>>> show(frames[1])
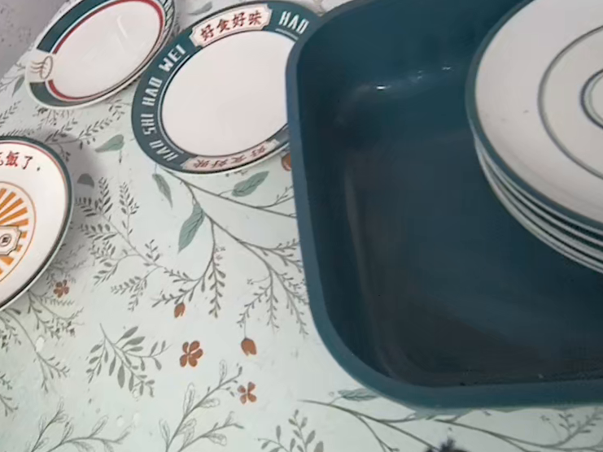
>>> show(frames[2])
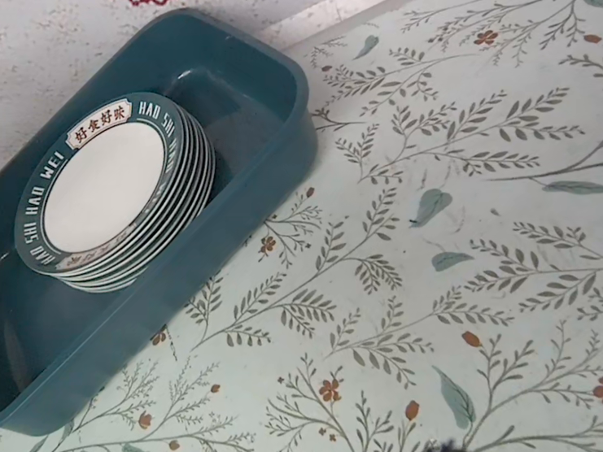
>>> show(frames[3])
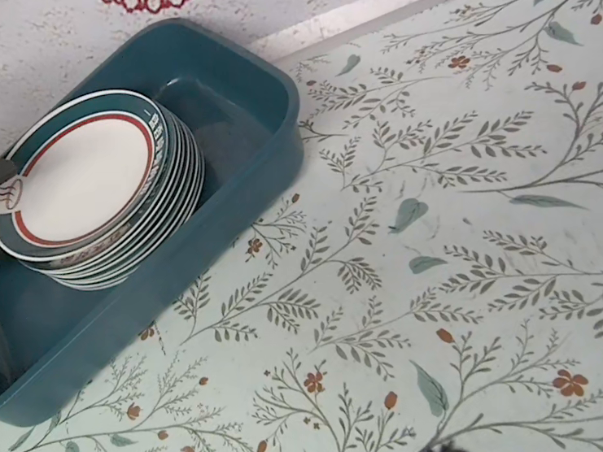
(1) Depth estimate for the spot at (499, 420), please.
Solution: ~0.344 m
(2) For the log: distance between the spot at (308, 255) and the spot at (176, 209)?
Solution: ~0.110 m
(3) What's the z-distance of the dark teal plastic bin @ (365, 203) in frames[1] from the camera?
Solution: ~0.378 m
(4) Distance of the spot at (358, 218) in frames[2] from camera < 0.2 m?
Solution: no
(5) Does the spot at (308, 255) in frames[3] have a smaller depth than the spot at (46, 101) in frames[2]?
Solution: yes
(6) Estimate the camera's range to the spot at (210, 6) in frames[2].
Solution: ~0.527 m
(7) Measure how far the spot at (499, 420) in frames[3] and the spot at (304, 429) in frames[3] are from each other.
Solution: ~0.108 m
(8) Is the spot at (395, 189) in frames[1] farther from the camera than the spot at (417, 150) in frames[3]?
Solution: no
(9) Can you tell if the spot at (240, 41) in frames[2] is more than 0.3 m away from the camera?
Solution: yes
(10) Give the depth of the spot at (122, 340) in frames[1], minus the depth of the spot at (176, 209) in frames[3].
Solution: -0.069 m
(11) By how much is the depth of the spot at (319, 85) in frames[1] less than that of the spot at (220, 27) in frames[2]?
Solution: 0.083 m
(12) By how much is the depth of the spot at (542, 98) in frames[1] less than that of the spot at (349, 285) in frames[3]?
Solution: 0.069 m
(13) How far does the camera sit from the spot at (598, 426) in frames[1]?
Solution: ~0.302 m
